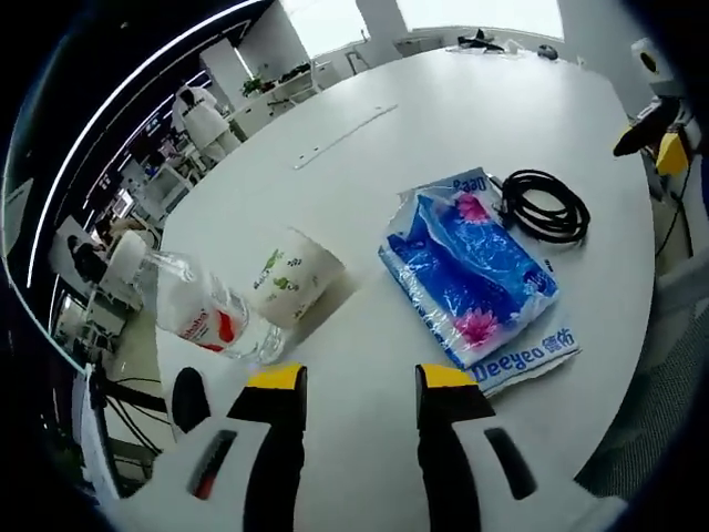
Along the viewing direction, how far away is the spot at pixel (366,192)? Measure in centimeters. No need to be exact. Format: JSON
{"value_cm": 30}
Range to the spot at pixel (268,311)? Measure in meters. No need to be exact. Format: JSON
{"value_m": 0.18}
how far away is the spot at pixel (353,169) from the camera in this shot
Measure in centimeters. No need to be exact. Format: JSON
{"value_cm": 34}
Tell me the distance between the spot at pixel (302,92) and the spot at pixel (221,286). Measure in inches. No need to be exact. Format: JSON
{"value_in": 124}
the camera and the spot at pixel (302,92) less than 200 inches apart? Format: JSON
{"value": true}
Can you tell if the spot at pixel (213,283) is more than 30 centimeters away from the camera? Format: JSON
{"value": false}
